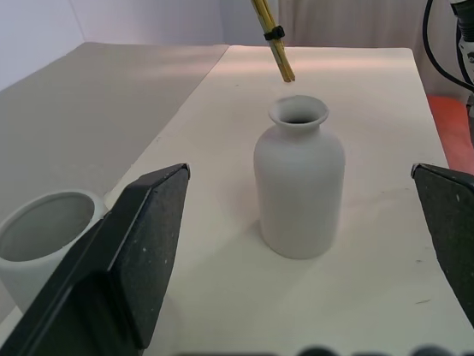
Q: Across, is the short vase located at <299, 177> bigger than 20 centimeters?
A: No.
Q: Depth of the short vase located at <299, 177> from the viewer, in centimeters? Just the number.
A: 25.6
